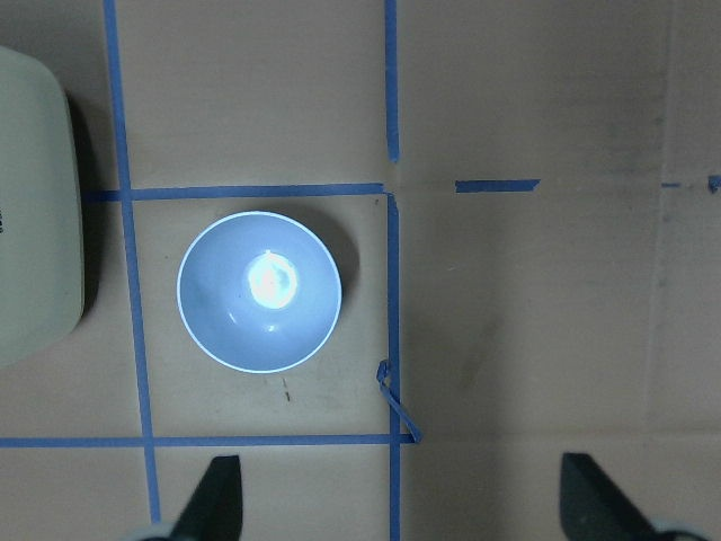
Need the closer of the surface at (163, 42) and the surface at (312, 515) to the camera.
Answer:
the surface at (163, 42)
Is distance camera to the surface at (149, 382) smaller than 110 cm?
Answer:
yes
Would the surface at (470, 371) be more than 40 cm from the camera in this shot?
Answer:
yes
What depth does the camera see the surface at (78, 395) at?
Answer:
50.2 cm
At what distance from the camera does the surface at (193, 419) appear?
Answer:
50.6 cm
